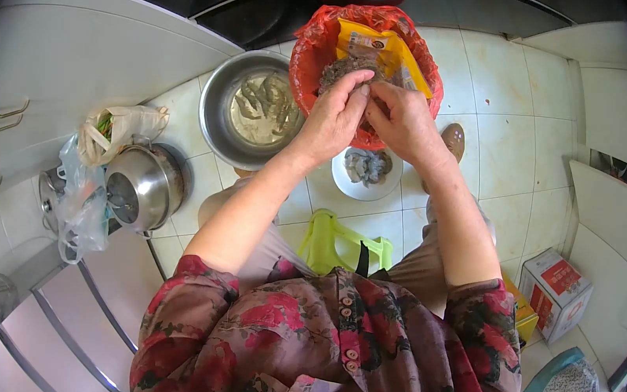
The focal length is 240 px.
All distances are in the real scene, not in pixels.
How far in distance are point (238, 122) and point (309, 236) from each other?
424 mm

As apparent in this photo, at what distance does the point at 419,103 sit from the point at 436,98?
21.9 cm

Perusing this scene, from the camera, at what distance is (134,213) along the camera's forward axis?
62.9cm

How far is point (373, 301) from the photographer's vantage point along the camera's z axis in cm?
29.4

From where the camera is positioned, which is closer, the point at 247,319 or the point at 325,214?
the point at 247,319

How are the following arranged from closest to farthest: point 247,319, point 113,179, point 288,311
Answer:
point 247,319, point 288,311, point 113,179

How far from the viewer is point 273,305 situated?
258 mm

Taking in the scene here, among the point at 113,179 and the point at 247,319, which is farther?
the point at 113,179

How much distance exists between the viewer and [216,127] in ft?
2.26

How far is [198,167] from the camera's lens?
0.79 m

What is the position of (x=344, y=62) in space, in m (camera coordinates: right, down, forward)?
(0.080, -0.335, 0.535)

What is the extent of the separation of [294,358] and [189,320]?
0.12 metres

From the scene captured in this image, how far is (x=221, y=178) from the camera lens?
0.80 meters

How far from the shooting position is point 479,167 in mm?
679

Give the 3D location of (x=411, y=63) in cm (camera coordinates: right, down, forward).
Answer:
(17.3, -23.6, 35.5)

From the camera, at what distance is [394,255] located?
79.6 cm

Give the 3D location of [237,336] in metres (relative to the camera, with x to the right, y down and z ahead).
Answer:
(-0.079, 0.146, 0.212)

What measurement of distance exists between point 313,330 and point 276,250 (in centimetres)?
19.6

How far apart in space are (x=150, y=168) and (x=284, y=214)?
495mm

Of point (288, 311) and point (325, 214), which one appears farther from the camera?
point (325, 214)

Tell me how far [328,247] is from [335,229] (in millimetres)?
89

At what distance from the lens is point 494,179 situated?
2.264ft

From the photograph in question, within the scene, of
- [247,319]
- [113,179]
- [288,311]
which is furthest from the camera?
[113,179]
